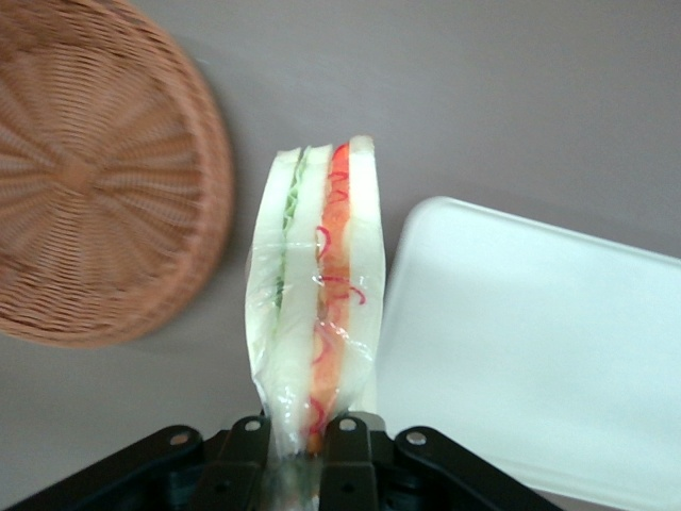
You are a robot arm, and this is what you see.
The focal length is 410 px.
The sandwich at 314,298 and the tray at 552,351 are 35.1 centimetres apart.
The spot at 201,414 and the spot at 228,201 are 23.7 centimetres apart.
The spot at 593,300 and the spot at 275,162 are 35.2 centimetres apart.
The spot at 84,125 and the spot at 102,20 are 9.0 centimetres apart.
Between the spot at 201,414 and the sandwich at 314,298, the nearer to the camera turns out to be the sandwich at 314,298.
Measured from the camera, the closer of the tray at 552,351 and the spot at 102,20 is the spot at 102,20.
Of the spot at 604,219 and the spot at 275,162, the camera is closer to the spot at 275,162.
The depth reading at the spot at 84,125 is 35.9 centimetres.
